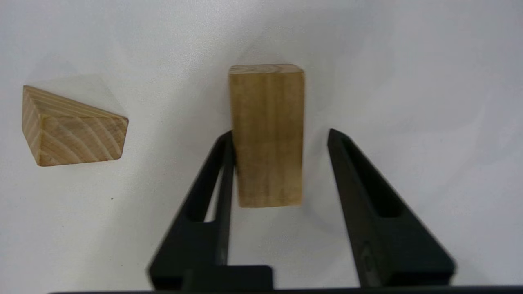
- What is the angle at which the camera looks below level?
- 67°
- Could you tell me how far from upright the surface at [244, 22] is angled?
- 90°
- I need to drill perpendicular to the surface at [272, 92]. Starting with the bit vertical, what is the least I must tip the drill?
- 1°
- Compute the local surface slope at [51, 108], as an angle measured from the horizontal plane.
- 90°
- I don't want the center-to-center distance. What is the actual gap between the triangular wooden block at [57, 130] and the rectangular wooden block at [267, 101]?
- 5.3 centimeters
